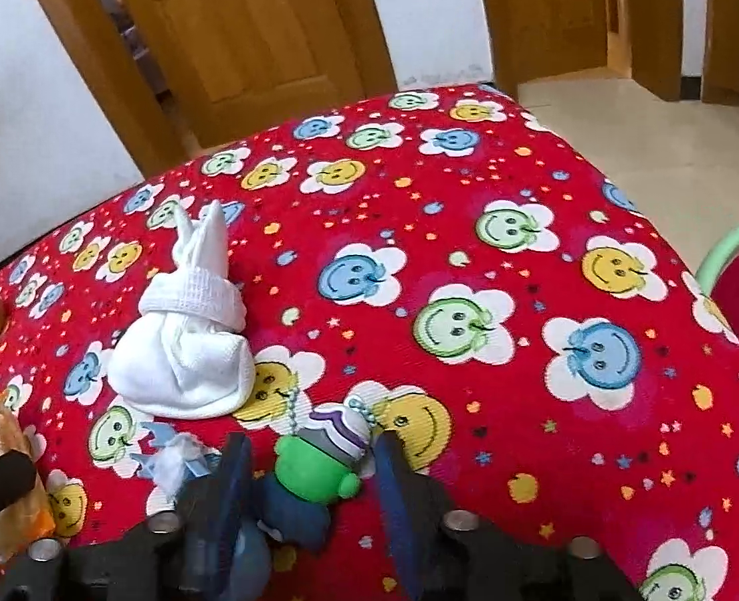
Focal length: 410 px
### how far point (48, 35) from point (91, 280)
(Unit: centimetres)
Straight line: 135.5 cm.

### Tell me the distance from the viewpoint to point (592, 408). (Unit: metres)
Around 0.115 m.

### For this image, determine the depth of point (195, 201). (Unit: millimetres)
The depth is 252 mm.

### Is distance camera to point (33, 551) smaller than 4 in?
Yes.

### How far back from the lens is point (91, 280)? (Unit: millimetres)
It's about 226 mm away.

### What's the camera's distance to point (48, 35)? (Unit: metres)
It's 0.827 m away.

